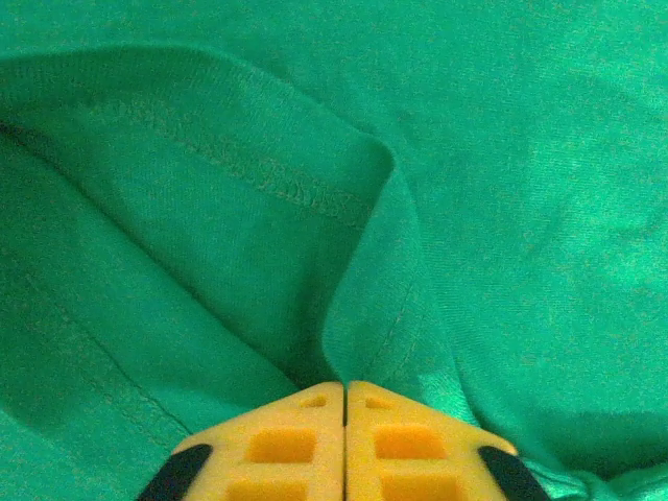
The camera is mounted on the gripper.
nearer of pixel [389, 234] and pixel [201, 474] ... pixel [201, 474]
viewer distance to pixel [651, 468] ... 5.1 in
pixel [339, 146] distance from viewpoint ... 3.9 in
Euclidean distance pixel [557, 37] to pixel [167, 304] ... 4.6 in
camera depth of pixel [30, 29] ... 3.3 in
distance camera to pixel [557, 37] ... 3.9 in
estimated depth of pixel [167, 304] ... 3.9 in
